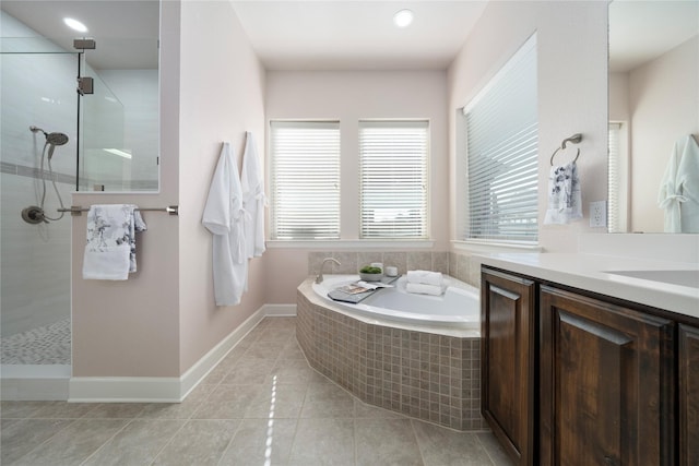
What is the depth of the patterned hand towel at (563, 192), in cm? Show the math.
Opposite edges: (564, 164), (563, 224)
Real span ≈ 28.0 cm
Apparent span = √((564 − 563)² + (224 − 164)²) = 60 px
Focal length ≈ 260 px
Depth = focal length × real span ÷ apparent span = 260 × 28.0 ÷ 60 = 121.3 cm
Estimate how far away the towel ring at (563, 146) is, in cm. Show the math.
Opposite edges: (550, 165), (582, 134)
Real span ≈ 22.0 cm
Apparent span = √((582 − 550)² + (165 − 134)²) = 45 px
Depth = focal length × real span ÷ apparent span = 260 × 22.0 ÷ 45 = 127.1 cm
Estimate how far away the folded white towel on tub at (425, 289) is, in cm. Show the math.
Opposite edges: (405, 288), (445, 290)
Real span ≈ 34.6 cm
Apparent span = √((445 − 405)² + (290 − 288)²) = 40 px
Depth = focal length × real span ÷ apparent span = 260 × 34.6 ÷ 40 = 224.9 cm
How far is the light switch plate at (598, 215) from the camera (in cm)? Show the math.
Opposite edges: (598, 200), (598, 227)
Real span ≈ 12.0 cm
Apparent span = 227 − 200 = 27 px
Depth = focal length × real span ÷ apparent span = 260 × 12.0 ÷ 27 = 115.6 cm
